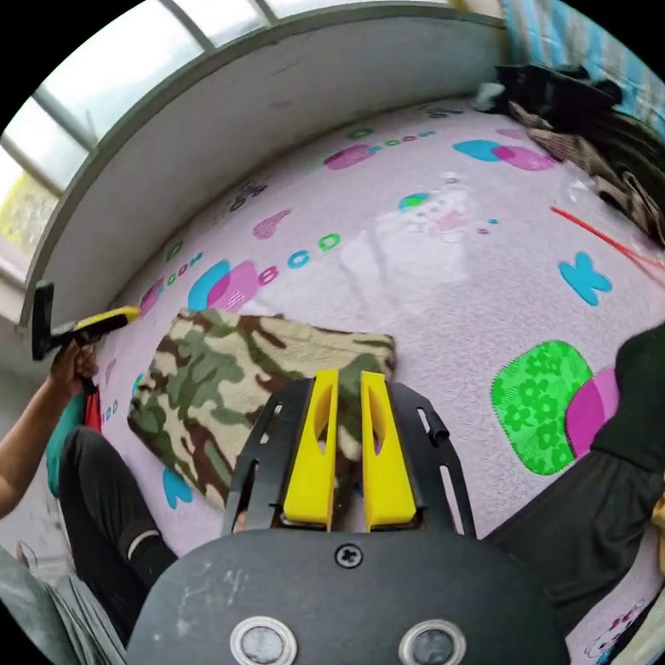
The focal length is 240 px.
Q: camera distance: pixel (169, 279) less than the camouflage sweatshirt @ (221, 387)? Answer yes or no.
A: no
Q: whats closer to the camera the pink cartoon-print floor mat @ (450, 294) or pixel (193, 323)
A: Should be the pink cartoon-print floor mat @ (450, 294).
Q: Estimate how far from the lens pixel (392, 311) is.
A: Pixel (392, 311) sits about 31.5 cm away.
Q: Next: pixel (476, 222) or pixel (486, 369), which is closer to the camera?
A: The closer one is pixel (486, 369).
Q: Please compute the straight-line distance between the pink cartoon-print floor mat @ (450, 294) and the camouflage sweatshirt @ (221, 387).
A: Estimated: 34.7 cm.
